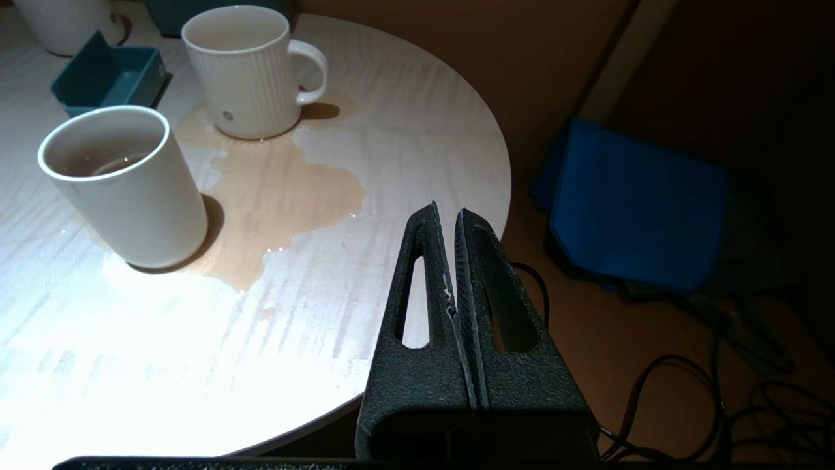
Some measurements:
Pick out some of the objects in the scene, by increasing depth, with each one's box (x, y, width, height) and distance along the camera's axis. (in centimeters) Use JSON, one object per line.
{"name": "white cup", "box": [38, 106, 169, 162], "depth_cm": 30.2}
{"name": "white cup", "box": [181, 5, 147, 134], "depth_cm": 35.6}
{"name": "brown liquid spill", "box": [175, 98, 190, 192], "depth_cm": 37.5}
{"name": "teal box", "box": [51, 32, 117, 85], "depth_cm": 44.5}
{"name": "black cable", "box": [601, 354, 123, 108], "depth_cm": 51.7}
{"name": "black cable", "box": [710, 406, 121, 56], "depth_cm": 52.9}
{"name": "black cable", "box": [680, 331, 47, 131], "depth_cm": 55.3}
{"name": "blue bag", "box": [531, 120, 196, 173], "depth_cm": 63.0}

